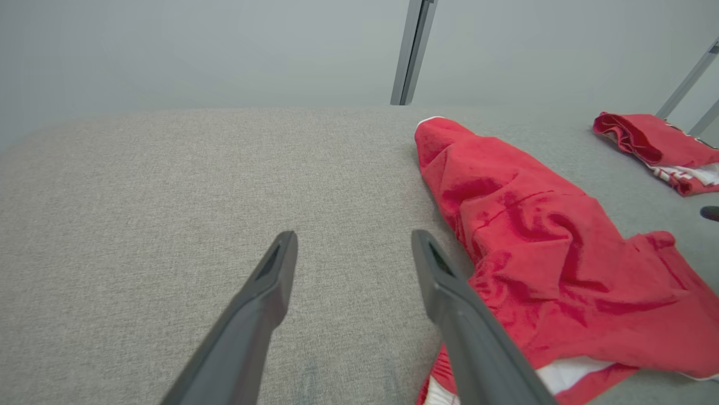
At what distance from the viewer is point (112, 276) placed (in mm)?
197

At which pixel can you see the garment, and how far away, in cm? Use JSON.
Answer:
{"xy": [543, 253], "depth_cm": 16.8}

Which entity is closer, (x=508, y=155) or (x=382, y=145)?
(x=508, y=155)

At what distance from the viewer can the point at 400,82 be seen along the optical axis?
2.451ft

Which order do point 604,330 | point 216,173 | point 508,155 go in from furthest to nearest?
point 216,173 > point 508,155 > point 604,330

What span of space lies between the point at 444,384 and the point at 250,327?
4.90 inches

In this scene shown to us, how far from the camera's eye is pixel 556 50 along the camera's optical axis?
78.0 cm

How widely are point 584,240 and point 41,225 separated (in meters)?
0.42

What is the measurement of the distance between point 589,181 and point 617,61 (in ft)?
2.64

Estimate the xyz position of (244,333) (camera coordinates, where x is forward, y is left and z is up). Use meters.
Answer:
(0.066, 0.027, -0.031)

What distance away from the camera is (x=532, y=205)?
187 mm

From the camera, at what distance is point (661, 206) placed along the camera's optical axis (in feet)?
1.08

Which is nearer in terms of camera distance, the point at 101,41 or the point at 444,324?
the point at 444,324

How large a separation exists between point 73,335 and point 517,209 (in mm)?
293

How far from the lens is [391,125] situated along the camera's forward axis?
40.2 cm

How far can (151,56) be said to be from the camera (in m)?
0.56

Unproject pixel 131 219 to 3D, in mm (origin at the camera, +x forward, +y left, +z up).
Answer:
(235, 190, -14)

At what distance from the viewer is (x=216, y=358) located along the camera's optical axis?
59 mm
